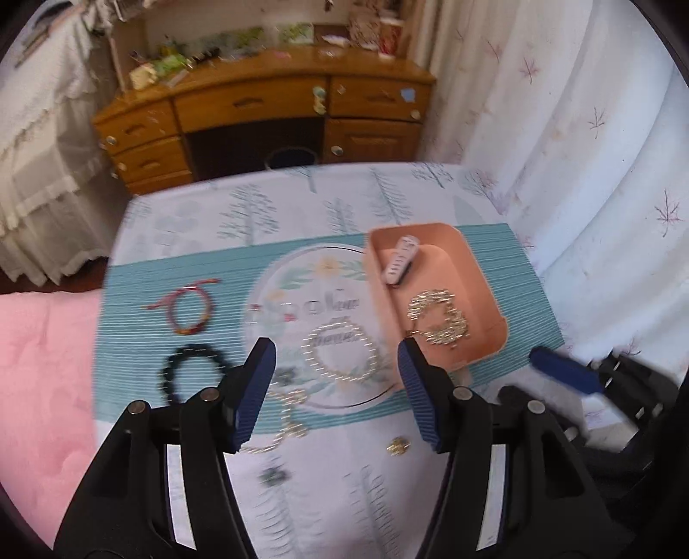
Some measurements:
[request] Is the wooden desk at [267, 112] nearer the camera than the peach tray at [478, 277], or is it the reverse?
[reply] The peach tray sits closer.
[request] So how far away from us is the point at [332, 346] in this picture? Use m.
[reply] The depth is 0.272 m.
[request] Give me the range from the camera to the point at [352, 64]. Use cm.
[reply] 65.3 cm from the camera.
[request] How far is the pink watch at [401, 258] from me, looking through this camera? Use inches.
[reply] It's 10.8 in away.
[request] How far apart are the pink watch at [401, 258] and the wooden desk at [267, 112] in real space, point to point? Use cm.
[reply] Roughly 70.4 cm in a straight line.
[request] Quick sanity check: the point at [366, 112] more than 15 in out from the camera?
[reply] Yes.
